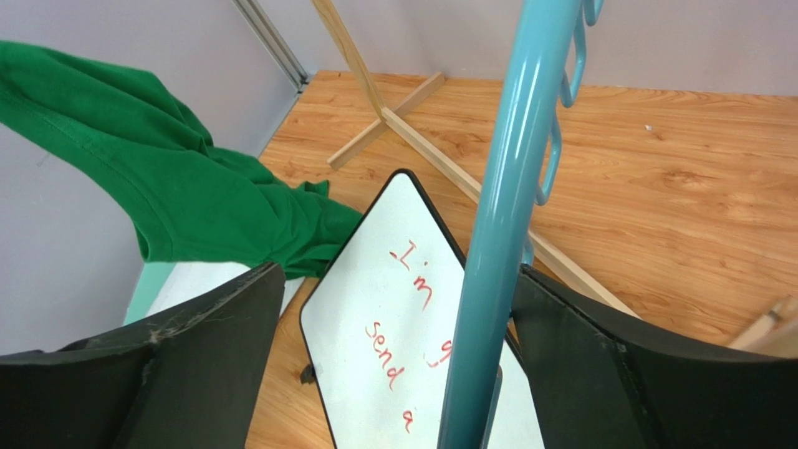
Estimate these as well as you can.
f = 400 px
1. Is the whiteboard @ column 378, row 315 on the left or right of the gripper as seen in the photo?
left
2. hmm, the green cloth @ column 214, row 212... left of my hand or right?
left
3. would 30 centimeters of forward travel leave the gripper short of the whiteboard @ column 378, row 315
No.
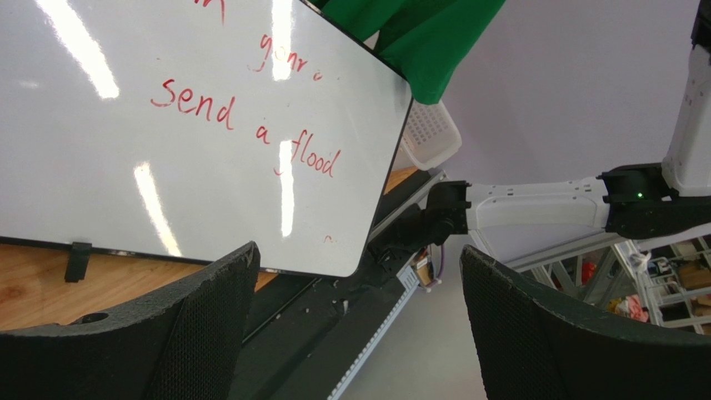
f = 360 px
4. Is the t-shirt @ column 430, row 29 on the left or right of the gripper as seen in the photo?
right
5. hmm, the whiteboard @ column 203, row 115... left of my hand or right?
left
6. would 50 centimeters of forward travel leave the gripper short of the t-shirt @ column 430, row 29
No.
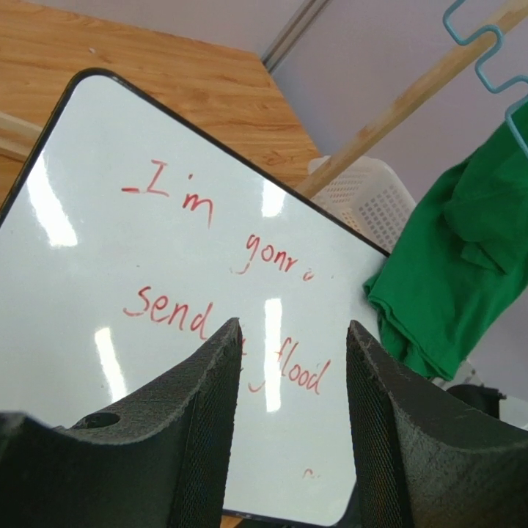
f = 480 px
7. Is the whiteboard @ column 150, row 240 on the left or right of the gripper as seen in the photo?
left
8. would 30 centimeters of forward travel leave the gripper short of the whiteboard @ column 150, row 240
No.
